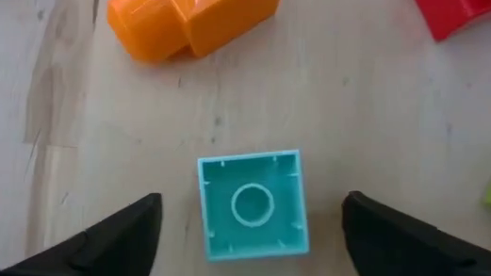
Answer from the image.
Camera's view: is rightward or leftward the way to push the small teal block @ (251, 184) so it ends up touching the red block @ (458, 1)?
rightward

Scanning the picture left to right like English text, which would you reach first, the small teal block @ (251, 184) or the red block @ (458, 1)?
the small teal block

